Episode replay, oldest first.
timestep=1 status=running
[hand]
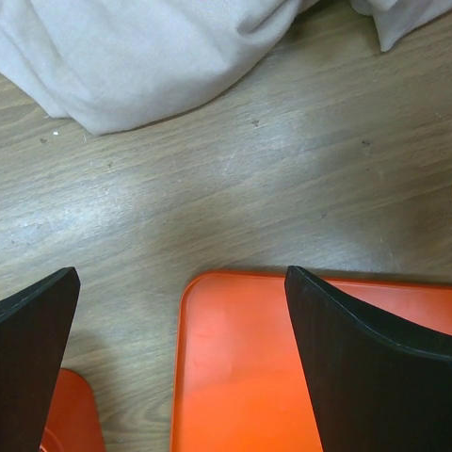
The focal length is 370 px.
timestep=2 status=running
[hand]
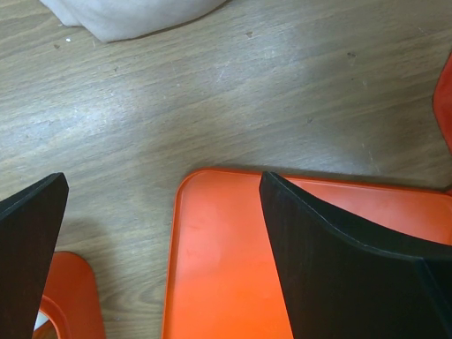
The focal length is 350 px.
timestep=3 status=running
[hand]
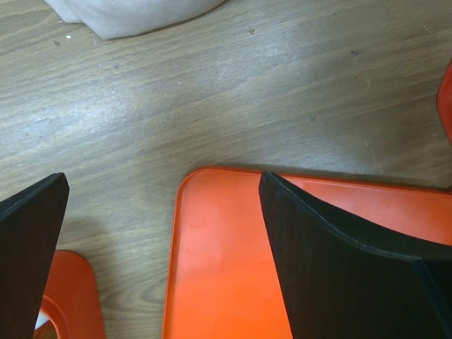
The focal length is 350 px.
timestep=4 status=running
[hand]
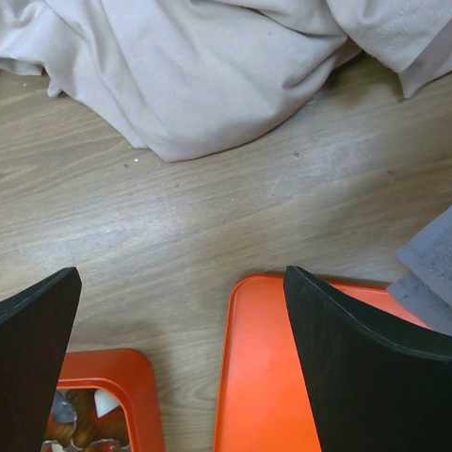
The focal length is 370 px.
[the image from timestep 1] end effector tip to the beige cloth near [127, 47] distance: 118 mm
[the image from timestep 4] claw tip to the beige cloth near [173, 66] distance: 159 mm
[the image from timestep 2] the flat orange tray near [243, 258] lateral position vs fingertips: right 54 mm
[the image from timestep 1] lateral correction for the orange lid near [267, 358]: right
